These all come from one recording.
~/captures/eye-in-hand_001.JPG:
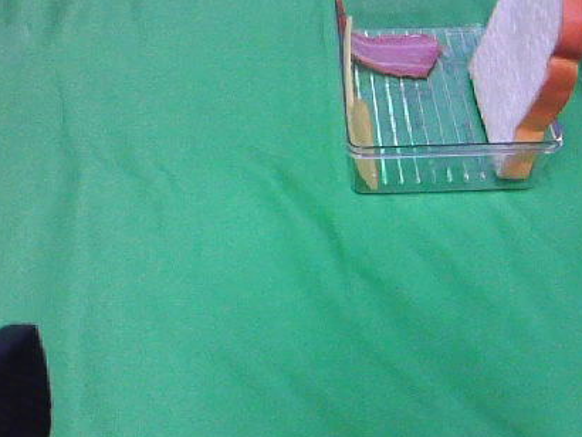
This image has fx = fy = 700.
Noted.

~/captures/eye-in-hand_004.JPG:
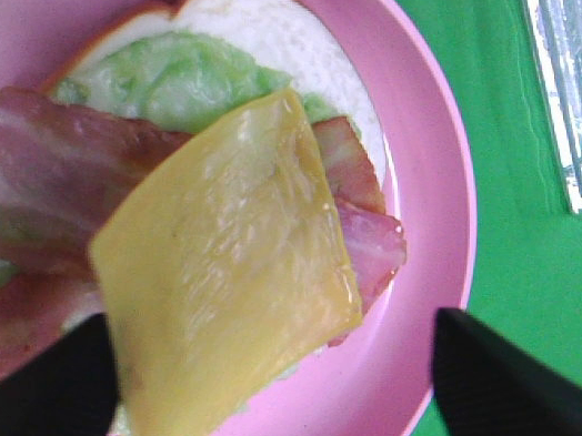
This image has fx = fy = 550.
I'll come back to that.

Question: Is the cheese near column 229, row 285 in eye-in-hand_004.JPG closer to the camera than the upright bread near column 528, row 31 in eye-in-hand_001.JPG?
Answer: Yep

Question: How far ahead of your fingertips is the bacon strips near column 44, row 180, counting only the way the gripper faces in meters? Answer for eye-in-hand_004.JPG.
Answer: 0.028 m

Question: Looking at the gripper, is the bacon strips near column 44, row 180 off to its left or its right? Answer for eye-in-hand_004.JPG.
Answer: Left

